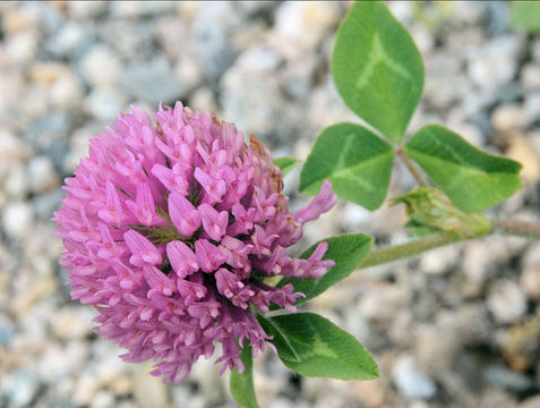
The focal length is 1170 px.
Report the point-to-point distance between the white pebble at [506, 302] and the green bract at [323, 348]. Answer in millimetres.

62 millimetres

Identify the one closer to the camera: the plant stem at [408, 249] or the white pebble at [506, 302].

the plant stem

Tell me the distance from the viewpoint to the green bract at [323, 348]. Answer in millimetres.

124 millimetres

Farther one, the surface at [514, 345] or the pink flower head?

the surface at [514, 345]

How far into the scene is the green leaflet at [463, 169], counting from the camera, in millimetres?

139 millimetres

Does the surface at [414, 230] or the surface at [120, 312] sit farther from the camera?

the surface at [414, 230]

